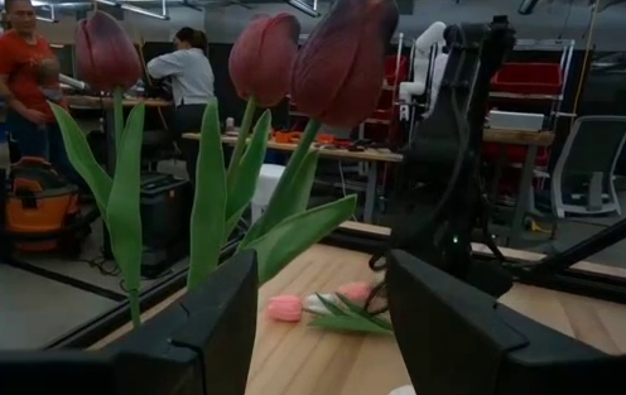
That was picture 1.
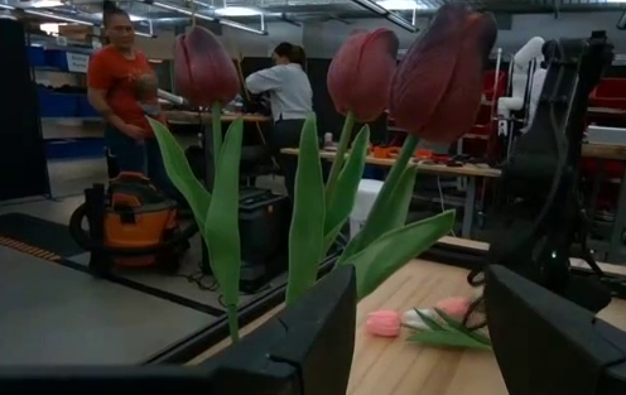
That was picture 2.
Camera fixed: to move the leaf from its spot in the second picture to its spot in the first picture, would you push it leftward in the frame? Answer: Yes
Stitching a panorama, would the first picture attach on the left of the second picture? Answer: No
